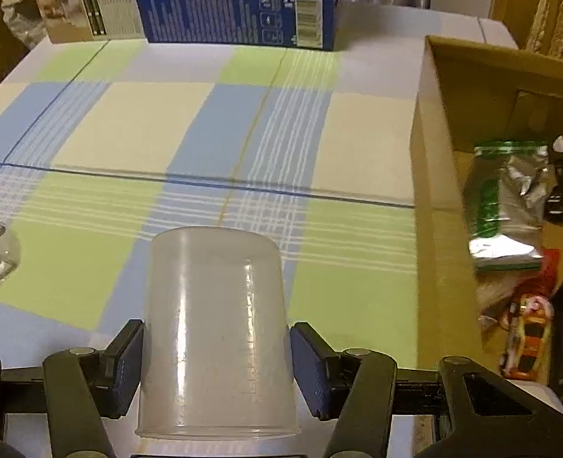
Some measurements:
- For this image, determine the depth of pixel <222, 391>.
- It's 4.6 in away.
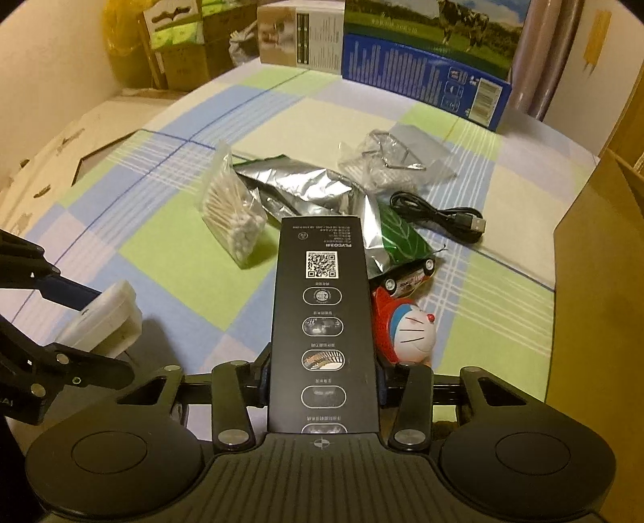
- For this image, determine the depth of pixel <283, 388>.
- It's 3.9 in away.
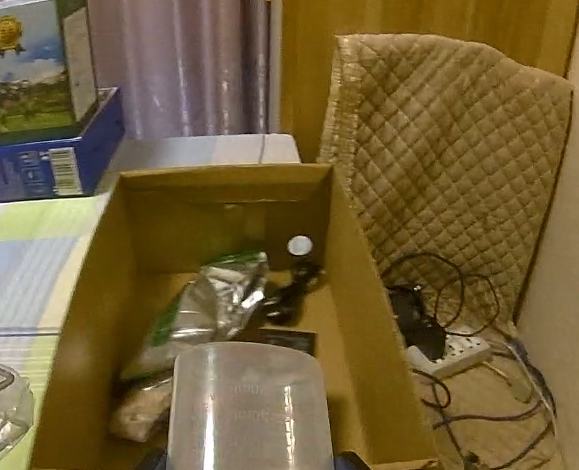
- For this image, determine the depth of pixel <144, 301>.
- It's 20.2 in away.
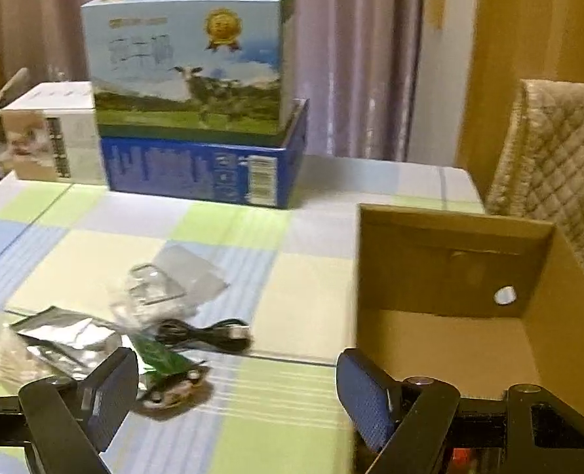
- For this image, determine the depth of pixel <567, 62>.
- It's 26.6 in away.
